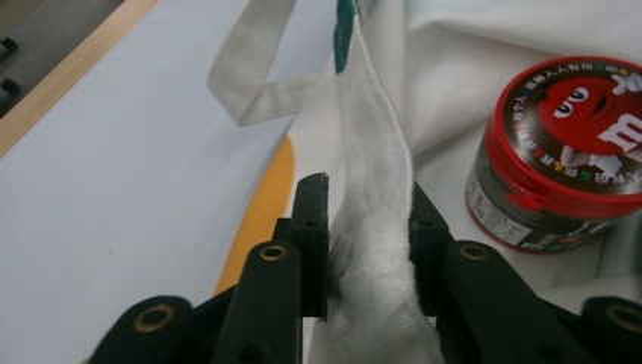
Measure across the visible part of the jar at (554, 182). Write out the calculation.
Actual span ≈ 8.6 cm
Opposite edges: (554, 59), (554, 251)
Apparent span = 251 - 59 = 192 px
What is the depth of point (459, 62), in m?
0.180
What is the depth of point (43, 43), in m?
1.510
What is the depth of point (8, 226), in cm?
26.2
